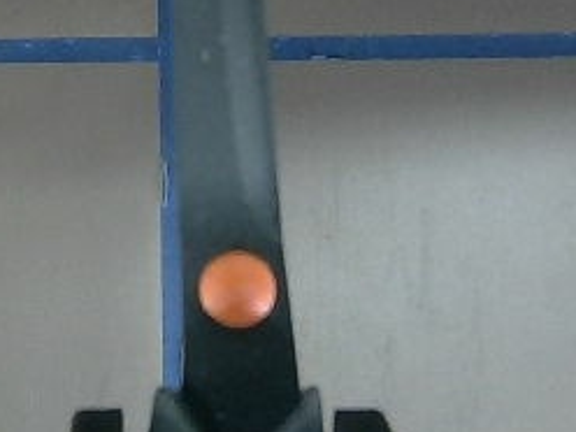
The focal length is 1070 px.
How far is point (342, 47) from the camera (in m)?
0.44
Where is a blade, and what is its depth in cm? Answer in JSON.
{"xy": [238, 370], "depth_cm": 13.8}
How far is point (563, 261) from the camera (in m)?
0.45
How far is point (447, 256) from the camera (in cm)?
45.1
